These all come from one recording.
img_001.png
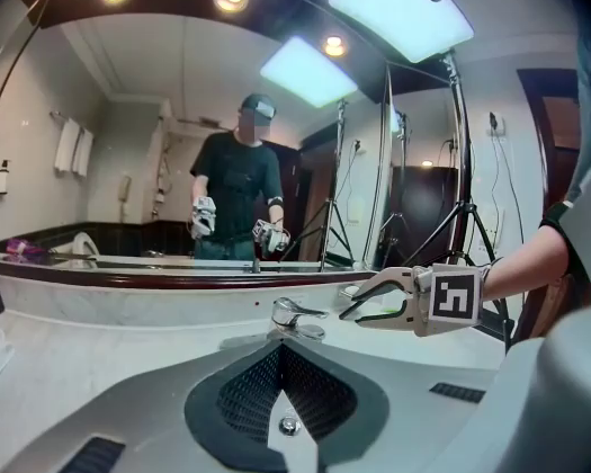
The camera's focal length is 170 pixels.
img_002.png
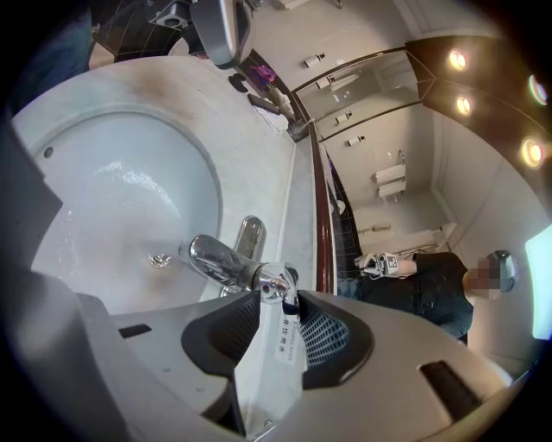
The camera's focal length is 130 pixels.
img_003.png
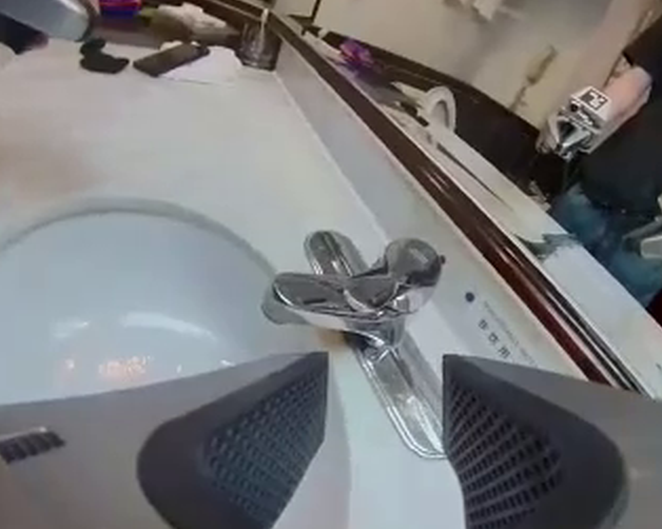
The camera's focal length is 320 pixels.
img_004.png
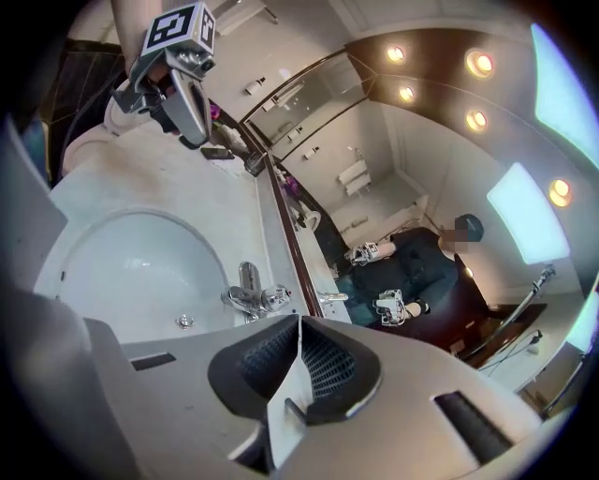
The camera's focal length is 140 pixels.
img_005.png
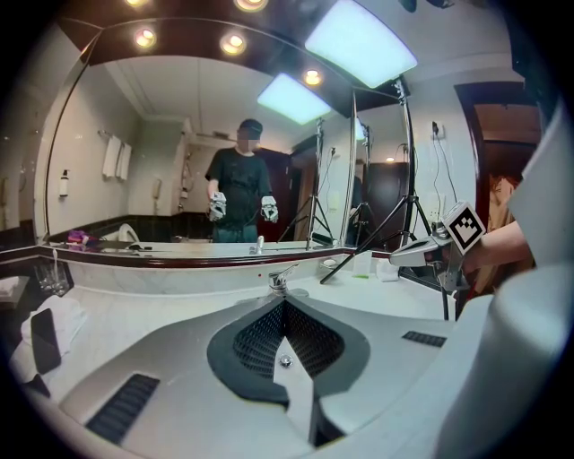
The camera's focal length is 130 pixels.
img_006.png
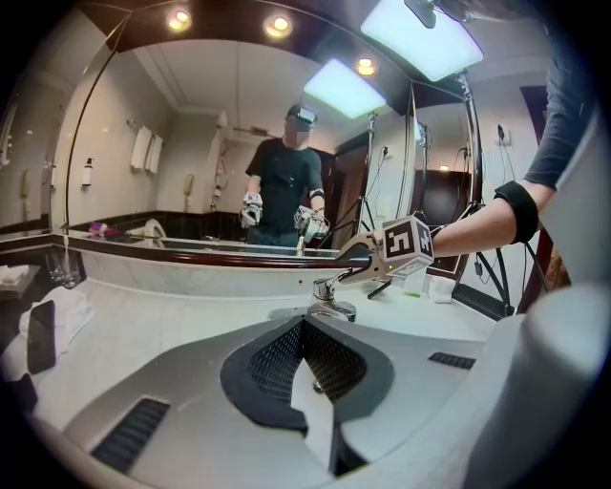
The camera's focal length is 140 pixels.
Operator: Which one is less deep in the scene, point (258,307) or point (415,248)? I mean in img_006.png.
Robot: Point (415,248)
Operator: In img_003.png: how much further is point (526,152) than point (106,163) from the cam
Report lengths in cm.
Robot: About 110.1 centimetres
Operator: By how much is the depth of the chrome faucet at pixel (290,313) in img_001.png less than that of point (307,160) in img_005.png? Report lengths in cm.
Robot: 145.7 centimetres
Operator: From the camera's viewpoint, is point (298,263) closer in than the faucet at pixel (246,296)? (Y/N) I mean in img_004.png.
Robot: N
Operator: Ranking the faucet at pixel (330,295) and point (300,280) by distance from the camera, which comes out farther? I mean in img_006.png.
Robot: Point (300,280)
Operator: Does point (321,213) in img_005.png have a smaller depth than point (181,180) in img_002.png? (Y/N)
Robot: N
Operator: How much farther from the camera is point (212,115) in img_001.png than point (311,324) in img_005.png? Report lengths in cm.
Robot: 138.7 centimetres
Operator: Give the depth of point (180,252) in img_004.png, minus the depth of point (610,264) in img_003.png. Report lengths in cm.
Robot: -37.7 centimetres
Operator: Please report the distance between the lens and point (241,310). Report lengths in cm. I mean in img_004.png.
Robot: About 29.8 centimetres
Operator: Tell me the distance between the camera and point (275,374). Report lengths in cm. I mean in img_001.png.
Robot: About 8.5 centimetres
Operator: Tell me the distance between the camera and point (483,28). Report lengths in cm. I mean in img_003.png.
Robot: About 124.3 centimetres
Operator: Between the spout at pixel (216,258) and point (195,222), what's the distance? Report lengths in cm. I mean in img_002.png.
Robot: About 11.8 centimetres
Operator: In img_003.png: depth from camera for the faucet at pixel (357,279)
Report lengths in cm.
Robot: About 26.5 centimetres
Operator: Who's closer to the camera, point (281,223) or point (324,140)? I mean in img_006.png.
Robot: Point (281,223)
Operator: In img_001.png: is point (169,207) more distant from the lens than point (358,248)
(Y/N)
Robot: Y
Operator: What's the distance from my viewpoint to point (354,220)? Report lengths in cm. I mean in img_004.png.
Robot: About 176.9 centimetres
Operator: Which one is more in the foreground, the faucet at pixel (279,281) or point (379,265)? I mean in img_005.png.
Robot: The faucet at pixel (279,281)
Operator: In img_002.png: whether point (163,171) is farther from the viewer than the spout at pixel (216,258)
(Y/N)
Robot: Y
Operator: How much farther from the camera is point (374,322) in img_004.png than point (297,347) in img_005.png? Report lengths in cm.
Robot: 68.7 centimetres
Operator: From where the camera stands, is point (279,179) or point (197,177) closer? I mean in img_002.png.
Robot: Point (197,177)
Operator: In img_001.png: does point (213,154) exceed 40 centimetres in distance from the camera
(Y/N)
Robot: Y
